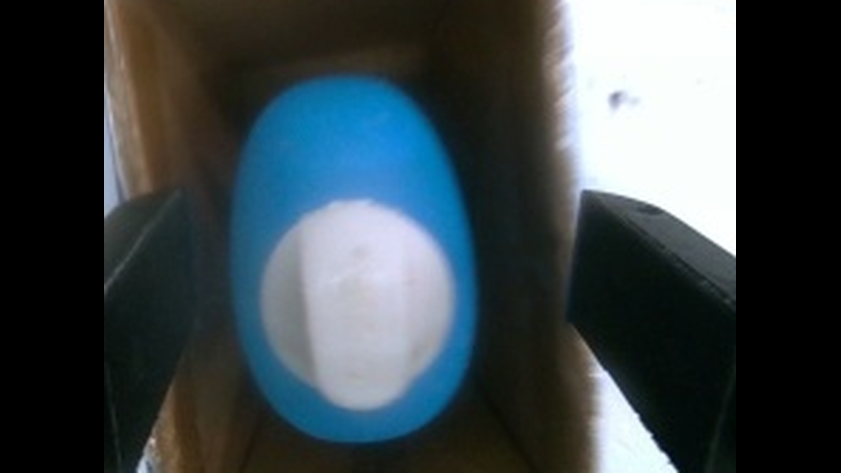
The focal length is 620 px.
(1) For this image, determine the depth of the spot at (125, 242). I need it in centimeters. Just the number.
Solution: 7.8
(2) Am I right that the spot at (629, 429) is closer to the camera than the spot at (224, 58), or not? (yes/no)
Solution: no
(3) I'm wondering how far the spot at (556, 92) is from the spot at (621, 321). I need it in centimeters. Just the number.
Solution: 6.1
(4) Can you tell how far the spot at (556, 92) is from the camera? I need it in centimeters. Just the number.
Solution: 13.9
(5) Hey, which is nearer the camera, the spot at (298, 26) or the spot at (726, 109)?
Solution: spot at (298, 26)
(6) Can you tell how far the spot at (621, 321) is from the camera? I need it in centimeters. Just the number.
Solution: 9.6
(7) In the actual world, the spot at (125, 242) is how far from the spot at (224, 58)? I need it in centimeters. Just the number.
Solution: 16.2
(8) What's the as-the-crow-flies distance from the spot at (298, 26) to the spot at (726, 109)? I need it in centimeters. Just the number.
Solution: 21.4
